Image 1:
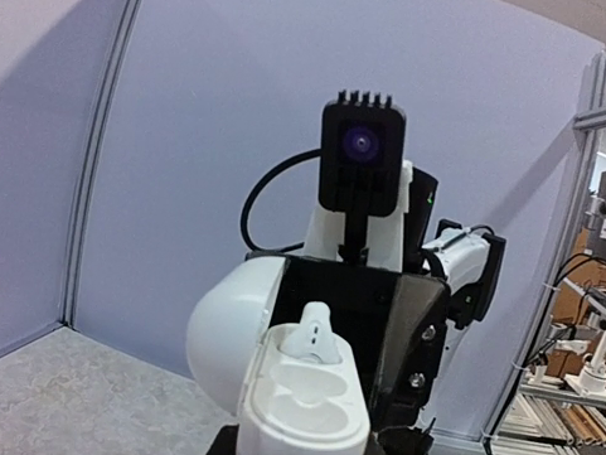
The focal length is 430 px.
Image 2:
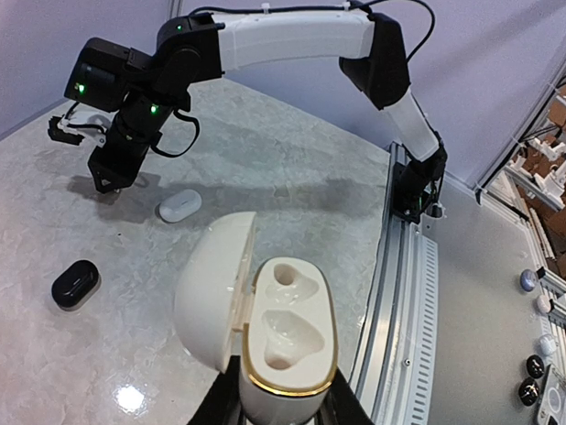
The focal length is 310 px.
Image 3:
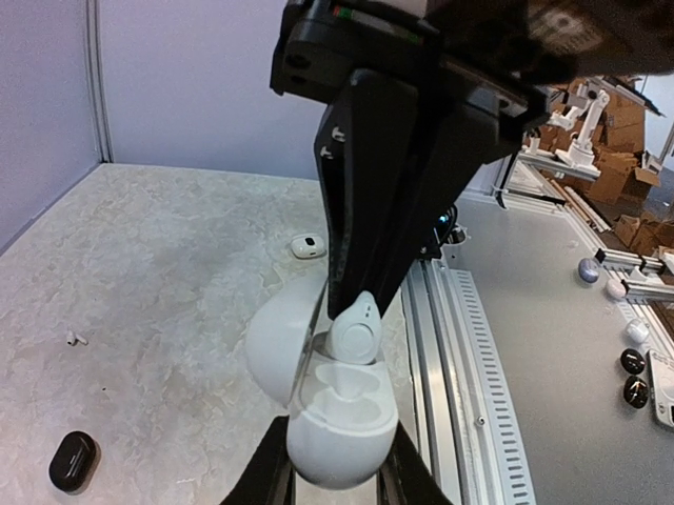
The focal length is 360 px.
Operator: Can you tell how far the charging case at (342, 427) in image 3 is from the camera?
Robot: 0.066 m
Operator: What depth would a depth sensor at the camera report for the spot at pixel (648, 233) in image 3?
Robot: 2.225 m
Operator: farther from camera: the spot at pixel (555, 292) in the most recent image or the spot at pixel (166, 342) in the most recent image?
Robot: the spot at pixel (555, 292) in the most recent image
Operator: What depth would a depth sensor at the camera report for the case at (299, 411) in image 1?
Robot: 0.070 m
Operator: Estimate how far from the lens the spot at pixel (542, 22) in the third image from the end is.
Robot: 0.737 m
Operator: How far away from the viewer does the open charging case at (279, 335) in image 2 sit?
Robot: 0.072 m
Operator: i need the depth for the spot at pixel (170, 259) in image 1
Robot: 0.891 m
